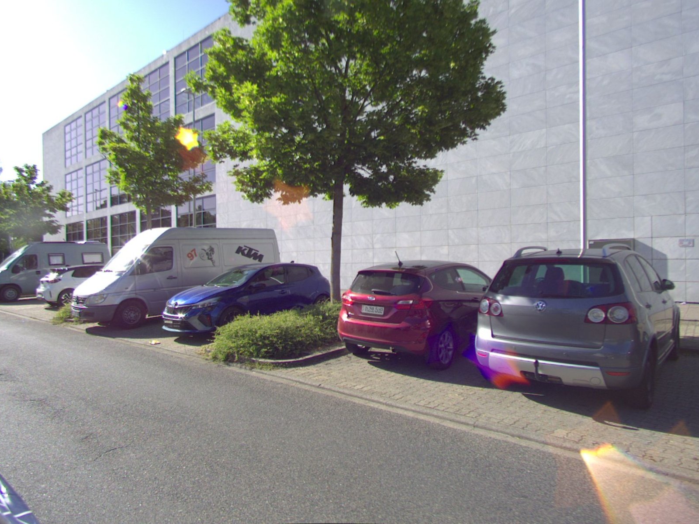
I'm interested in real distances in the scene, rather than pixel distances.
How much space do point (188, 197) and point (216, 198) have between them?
479 inches

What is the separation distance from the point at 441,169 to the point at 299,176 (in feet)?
10.8

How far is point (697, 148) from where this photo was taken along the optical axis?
39.0 feet

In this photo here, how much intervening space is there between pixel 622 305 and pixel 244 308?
645 cm

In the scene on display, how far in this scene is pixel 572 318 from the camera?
171 inches

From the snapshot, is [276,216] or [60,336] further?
[276,216]

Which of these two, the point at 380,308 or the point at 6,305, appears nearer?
the point at 380,308

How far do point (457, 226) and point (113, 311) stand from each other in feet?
37.7

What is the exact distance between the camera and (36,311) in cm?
1358

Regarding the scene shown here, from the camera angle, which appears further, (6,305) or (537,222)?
(6,305)

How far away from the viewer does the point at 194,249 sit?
1130cm

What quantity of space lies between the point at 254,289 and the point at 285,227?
1316cm

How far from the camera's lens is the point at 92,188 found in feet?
123

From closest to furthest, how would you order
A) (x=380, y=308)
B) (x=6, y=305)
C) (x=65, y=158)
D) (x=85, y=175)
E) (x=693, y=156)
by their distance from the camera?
(x=380, y=308) < (x=693, y=156) < (x=6, y=305) < (x=85, y=175) < (x=65, y=158)

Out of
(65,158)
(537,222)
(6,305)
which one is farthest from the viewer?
(65,158)

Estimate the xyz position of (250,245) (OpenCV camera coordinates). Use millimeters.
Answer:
(-2914, -467, 12647)

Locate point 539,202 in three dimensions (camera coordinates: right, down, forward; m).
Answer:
(6.13, -1.87, 14.31)

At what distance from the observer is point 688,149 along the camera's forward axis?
12.0 meters

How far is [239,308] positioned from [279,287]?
113cm

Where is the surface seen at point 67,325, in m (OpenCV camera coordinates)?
(-7.04, 1.53, 10.63)

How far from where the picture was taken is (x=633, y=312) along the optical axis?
4.25 metres

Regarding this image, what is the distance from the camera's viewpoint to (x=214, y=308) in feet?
26.5

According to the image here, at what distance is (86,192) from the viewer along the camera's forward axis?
38638mm
